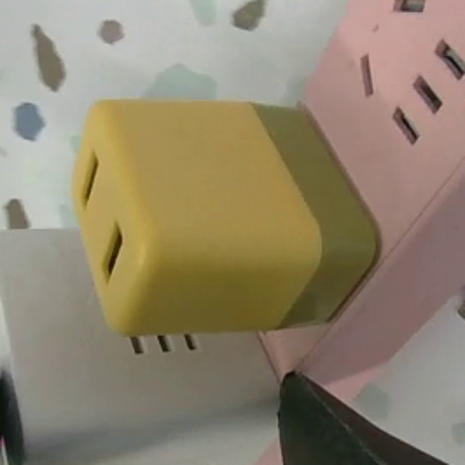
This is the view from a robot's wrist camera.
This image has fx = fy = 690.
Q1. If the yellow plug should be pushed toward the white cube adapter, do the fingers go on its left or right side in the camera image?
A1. right

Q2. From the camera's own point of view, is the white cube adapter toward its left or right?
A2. left

